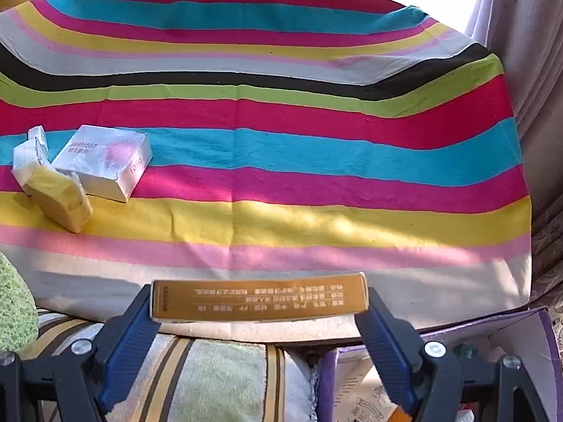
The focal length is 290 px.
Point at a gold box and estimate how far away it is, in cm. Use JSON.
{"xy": [258, 303], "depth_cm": 9.8}
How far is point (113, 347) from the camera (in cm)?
7.1
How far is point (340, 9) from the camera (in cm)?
48.8
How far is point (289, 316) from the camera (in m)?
0.096
